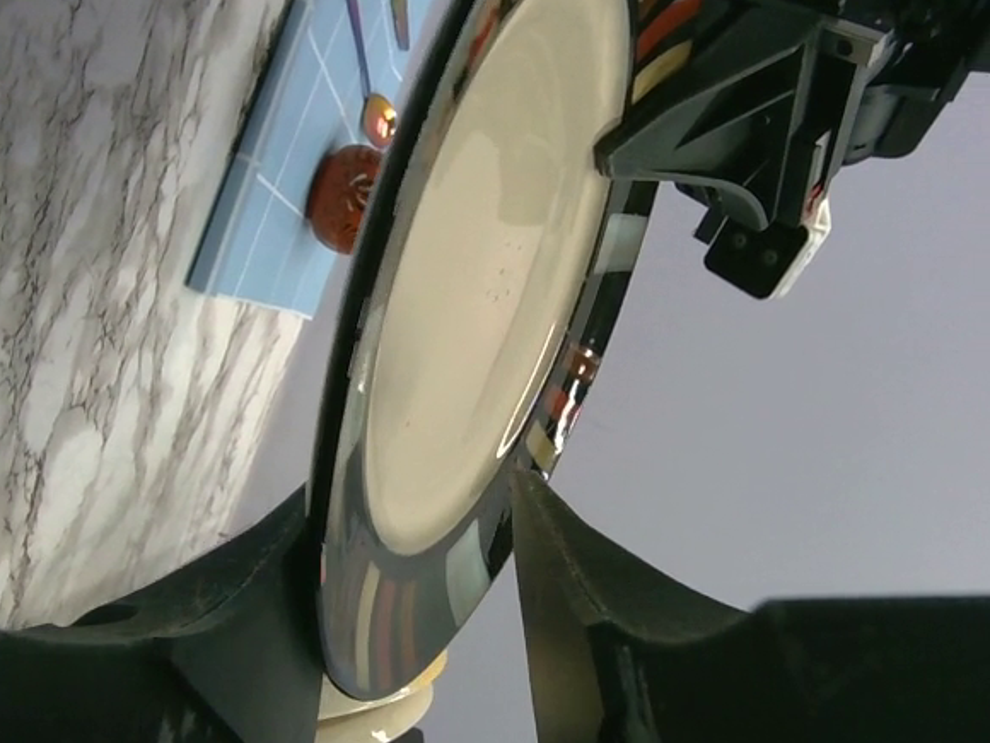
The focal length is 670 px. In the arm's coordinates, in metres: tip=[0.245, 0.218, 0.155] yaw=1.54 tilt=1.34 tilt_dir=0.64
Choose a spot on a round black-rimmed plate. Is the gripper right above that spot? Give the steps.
Round black-rimmed plate: pixel (393, 605)
Spot straight below the gripper: (381, 467)
Offset right in the picture ≈ -0.037 m
Offset up in the picture ≈ -0.012 m
Picture right, in the arm's axes = (cos(yaw), sin(yaw)) = (cos(1.54), sin(1.54)) = (0.031, 1.000)
Picture up, in the arm's axes = (-sin(yaw), cos(yaw)) = (-1.000, 0.031)
Move = offset right × picture right + offset up × picture up = -0.037 × (0.031, 1.000) + (-0.012) × (-1.000, 0.031) = (0.011, -0.037) m
New position = tip + move = (0.245, 0.218) + (0.011, -0.037) = (0.256, 0.181) m
Distance to move = √(0.011² + (-0.037)²) = 0.039 m
Lined up (within 0.02 m)? 0.039 ≥ 0.02, so no
